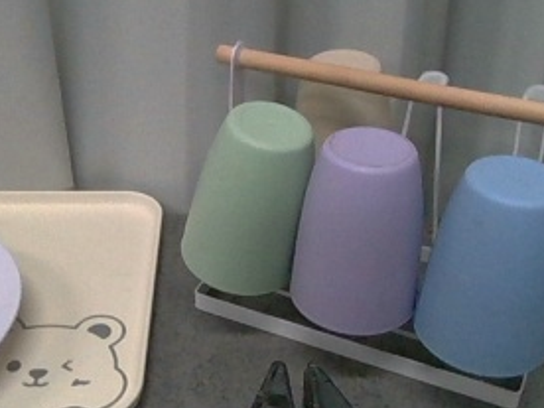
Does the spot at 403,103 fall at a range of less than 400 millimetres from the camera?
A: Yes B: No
B
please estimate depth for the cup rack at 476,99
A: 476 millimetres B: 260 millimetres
A
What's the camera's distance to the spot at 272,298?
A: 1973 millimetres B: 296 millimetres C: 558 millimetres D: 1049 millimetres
C
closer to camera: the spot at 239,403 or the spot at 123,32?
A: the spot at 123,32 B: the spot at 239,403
B
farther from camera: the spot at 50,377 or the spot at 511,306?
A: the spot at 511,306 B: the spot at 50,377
B
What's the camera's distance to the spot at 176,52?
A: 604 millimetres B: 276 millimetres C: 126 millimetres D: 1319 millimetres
A
